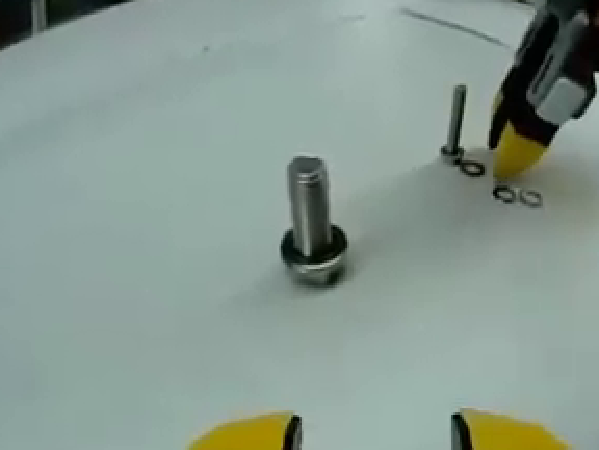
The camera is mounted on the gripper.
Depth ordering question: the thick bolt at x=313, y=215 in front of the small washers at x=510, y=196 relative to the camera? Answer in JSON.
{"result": true}
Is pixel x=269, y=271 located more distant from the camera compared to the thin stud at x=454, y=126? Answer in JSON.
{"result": false}
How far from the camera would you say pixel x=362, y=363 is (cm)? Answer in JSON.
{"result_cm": 20.0}
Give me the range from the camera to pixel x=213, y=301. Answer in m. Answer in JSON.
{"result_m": 0.238}
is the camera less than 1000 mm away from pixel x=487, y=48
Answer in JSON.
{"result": true}
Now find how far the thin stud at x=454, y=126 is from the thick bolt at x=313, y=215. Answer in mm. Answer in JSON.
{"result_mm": 151}
